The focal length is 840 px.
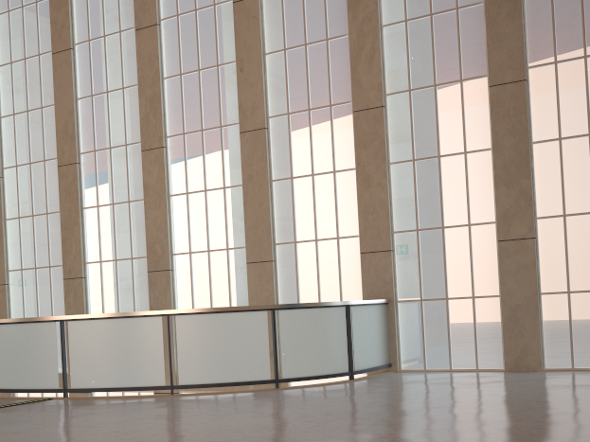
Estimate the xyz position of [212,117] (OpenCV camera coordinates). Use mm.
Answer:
(-2281, -2826, 23344)

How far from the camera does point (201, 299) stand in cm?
2314

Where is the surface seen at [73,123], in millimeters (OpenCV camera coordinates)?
(-6757, -2979, 25483)

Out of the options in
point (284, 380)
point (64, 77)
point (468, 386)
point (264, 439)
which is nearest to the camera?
point (264, 439)

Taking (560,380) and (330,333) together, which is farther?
(330,333)

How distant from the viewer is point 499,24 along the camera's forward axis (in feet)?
65.0

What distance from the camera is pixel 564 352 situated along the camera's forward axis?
18.7m

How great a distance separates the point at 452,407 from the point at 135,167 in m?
14.2

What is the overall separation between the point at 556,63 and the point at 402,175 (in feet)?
13.5

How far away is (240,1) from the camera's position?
23.0 m

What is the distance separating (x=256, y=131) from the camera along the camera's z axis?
886 inches

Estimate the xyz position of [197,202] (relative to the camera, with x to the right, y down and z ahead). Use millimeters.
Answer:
(-2723, -528, 23398)

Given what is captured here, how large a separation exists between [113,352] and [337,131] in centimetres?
829

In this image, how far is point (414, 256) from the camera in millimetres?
20440

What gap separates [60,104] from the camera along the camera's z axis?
2578 cm

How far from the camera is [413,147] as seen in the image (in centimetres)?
2063

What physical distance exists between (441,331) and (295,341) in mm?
4214

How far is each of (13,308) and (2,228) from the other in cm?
262

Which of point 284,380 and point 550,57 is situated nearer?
point 284,380

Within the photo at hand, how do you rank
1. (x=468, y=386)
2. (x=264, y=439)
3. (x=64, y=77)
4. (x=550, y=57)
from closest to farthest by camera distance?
1. (x=264, y=439)
2. (x=468, y=386)
3. (x=550, y=57)
4. (x=64, y=77)

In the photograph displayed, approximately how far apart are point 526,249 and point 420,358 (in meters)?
3.54

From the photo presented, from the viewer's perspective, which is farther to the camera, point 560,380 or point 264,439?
point 560,380

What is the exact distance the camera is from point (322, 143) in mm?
21761
